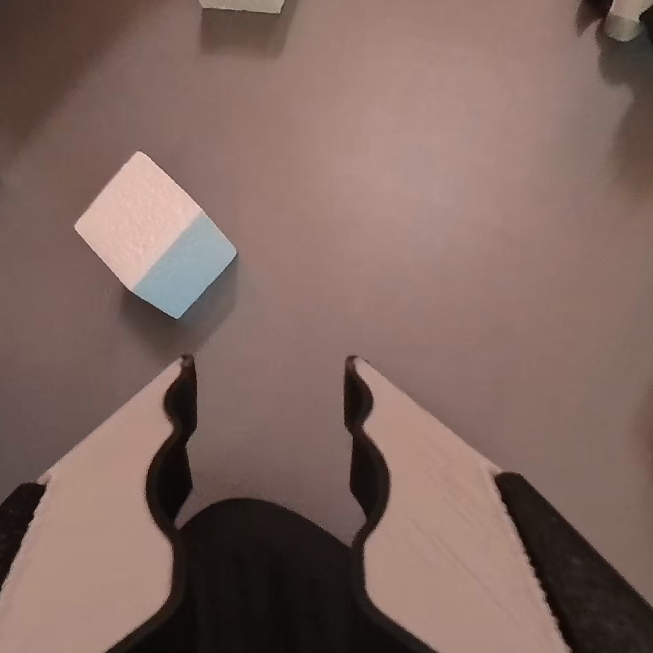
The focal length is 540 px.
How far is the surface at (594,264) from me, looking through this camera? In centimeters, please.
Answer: The surface at (594,264) sits about 25.7 cm away.
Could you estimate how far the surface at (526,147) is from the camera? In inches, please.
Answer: Approximately 11.0 in.
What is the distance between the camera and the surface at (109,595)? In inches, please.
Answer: It's 2.5 in away.
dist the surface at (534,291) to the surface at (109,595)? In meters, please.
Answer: About 0.233 m apart.
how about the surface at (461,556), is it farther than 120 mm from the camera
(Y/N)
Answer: N
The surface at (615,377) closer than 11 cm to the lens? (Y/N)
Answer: N
